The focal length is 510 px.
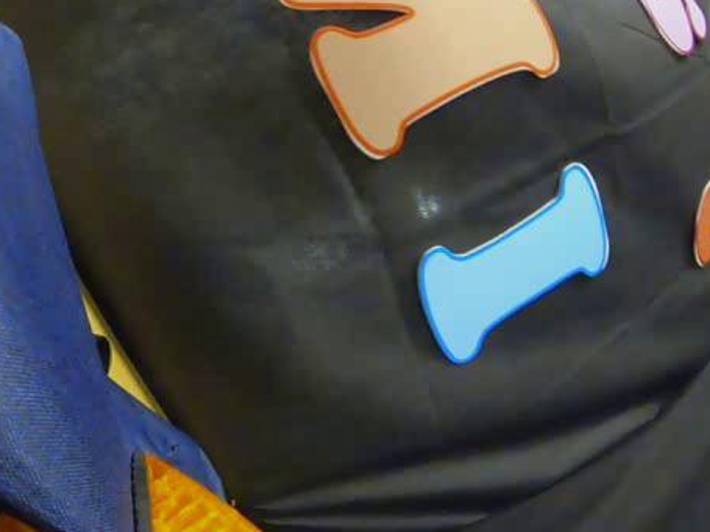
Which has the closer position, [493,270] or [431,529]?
[493,270]

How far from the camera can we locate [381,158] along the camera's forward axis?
52.9 cm

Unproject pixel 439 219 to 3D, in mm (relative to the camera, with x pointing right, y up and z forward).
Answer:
(98, 57, 566)

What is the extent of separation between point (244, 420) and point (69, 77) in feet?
1.625

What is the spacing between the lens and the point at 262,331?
1.806ft

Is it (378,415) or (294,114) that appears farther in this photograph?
(378,415)

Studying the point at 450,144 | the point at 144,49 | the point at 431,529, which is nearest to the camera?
the point at 144,49

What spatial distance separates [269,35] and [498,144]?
11.37 inches

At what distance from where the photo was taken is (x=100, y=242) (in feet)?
1.583

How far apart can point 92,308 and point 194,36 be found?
14.06 inches

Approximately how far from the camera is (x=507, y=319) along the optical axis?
0.633 m

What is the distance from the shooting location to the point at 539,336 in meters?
0.660

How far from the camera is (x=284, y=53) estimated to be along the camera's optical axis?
0.473 meters

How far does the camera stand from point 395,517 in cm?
69.0

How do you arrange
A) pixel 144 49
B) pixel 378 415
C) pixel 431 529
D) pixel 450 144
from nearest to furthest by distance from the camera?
pixel 144 49 < pixel 450 144 < pixel 378 415 < pixel 431 529

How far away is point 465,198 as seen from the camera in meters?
0.568

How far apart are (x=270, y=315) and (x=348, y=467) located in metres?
0.279

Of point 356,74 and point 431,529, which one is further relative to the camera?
point 431,529

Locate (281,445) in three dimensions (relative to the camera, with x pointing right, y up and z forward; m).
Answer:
(-0.076, -0.257, 0.603)

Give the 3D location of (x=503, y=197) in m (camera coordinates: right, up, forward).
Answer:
(0.183, 0.086, 0.582)

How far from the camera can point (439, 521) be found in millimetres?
717

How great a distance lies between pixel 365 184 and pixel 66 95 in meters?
0.337

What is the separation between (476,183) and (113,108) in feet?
1.346
